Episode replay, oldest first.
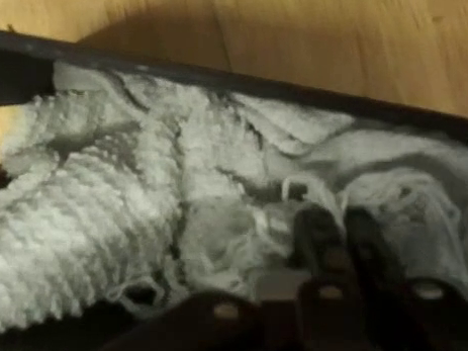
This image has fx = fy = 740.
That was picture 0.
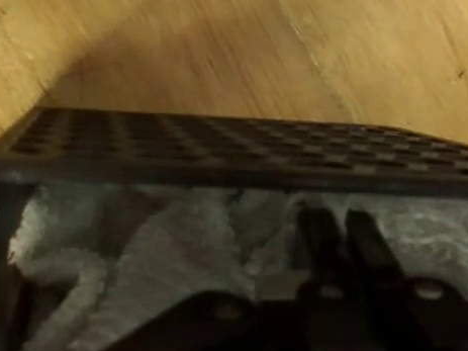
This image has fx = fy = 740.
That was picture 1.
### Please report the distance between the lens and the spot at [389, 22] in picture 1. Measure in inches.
The spot at [389, 22] in picture 1 sits about 10.9 inches away.

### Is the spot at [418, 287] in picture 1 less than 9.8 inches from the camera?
Yes.

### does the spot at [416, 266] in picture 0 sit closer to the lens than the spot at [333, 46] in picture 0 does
Yes.

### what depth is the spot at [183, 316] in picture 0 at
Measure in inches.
Roughly 4.6 inches.

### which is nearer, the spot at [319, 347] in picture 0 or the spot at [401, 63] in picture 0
Closer: the spot at [319, 347] in picture 0

